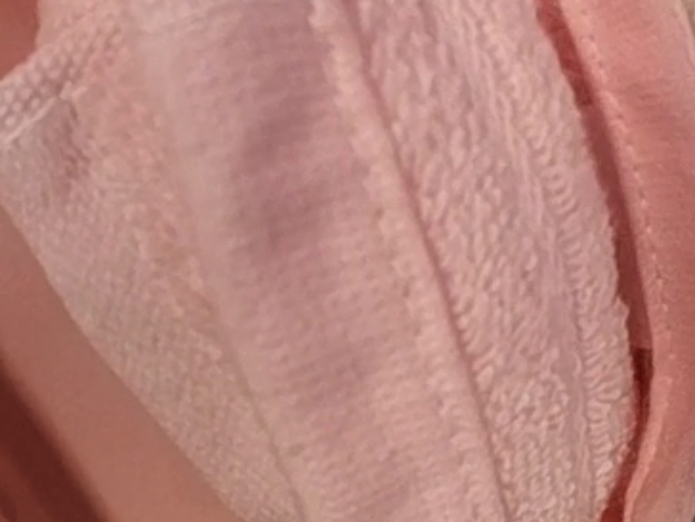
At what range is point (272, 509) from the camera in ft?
0.22

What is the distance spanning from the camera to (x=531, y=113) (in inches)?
2.48

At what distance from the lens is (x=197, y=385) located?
6.5cm

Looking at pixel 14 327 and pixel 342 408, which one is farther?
pixel 14 327

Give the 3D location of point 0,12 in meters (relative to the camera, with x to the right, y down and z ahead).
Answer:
(-0.062, -0.046, 0.101)

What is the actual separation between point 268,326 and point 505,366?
0.02 meters

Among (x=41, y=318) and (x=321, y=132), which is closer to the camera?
(x=321, y=132)

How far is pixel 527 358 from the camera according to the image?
0.214 feet

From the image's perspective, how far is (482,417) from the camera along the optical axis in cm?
6.2

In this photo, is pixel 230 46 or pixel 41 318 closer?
pixel 230 46

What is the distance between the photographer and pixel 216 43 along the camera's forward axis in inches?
1.90

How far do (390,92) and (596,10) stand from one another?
4.0cm

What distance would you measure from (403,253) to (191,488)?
0.09 meters

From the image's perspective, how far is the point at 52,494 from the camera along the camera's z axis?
0.404 feet

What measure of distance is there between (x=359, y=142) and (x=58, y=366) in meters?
0.09

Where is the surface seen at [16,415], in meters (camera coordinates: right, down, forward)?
(-0.067, 0.032, 0.119)

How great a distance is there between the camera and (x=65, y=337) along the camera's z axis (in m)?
0.12

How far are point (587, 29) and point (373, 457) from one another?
0.193 feet

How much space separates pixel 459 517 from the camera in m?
0.06

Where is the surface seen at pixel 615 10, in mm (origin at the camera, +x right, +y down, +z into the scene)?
(35, -31, 75)

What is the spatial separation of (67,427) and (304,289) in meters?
0.09
